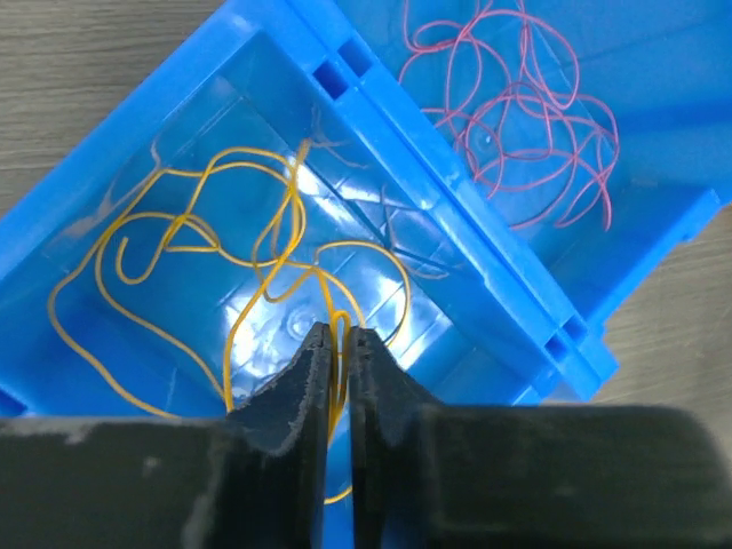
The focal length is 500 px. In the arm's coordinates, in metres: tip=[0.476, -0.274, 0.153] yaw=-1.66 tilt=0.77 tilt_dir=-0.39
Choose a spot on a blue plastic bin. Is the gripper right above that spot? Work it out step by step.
Blue plastic bin: pixel (518, 294)
Going straight down, the gripper lands at: (281, 275)
Error right in the image ≈ 0.075 m
Error up in the image ≈ 0.006 m (measured parallel to the ground, though from here the point appears below the landing spot)
Image right, in the arm's axes = (cos(yaw), sin(yaw)) = (cos(-1.66), sin(-1.66)) = (-0.089, -0.996)
Image up, in the arm's axes = (-sin(yaw), cos(yaw)) = (0.996, -0.089)
Move = error right × image right + error up × image up = 0.075 × (-0.089, -0.996) + 0.006 × (0.996, -0.089) = (-0.001, -0.075) m
New position = tip + move = (0.476, -0.274) + (-0.001, -0.075) = (0.475, -0.349) m
Length of the move = √((-0.001)² + (-0.075)²) = 0.075 m
Lined up (within 0.02 m)? 0.075 ≥ 0.02, so no
